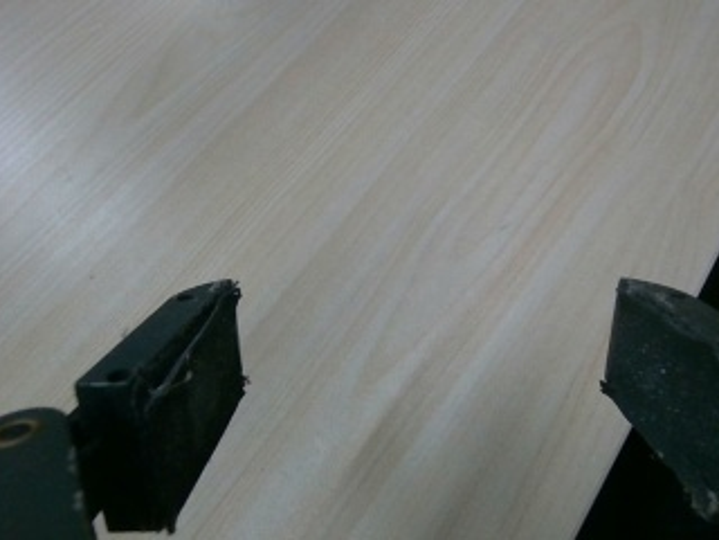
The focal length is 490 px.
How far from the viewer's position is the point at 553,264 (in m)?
0.154

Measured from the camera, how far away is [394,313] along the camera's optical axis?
0.160 metres

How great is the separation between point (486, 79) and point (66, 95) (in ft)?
0.724

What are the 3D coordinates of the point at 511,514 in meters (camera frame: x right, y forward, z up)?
(0.040, 0.126, -0.064)

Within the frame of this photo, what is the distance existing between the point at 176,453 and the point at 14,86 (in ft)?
0.986

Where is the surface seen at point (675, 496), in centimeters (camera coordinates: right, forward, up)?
(8.1, 12.0, -5.8)

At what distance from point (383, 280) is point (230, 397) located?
8.2cm

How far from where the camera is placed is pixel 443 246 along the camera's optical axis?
6.58 inches

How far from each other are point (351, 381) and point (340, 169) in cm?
8.5

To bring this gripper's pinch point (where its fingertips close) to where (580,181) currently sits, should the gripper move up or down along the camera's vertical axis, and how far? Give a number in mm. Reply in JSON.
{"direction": "up", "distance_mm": 39}

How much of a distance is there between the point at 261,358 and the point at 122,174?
120mm

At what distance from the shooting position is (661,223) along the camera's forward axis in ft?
0.498

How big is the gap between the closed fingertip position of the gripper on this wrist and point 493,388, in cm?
4.6

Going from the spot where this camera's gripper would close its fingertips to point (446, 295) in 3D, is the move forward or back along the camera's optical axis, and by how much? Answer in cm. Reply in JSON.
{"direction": "forward", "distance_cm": 4.6}

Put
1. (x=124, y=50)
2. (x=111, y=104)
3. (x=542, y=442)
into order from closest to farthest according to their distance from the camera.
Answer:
(x=542, y=442)
(x=111, y=104)
(x=124, y=50)

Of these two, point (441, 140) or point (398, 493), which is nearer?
point (398, 493)

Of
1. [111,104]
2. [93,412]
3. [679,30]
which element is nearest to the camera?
[93,412]

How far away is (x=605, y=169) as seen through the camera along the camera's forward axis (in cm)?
16.5

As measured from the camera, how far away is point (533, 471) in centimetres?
12.9

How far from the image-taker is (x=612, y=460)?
4.95 inches

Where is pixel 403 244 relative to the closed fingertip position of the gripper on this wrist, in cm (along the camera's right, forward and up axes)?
(0.0, 5.9, 1.7)

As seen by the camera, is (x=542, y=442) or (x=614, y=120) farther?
(x=614, y=120)

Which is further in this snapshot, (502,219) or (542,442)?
(502,219)

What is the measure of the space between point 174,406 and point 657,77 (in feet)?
0.653

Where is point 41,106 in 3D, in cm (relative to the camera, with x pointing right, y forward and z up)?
(-16.9, 26.8, 8.7)

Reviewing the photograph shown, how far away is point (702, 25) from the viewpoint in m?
0.185

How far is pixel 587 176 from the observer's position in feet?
0.544
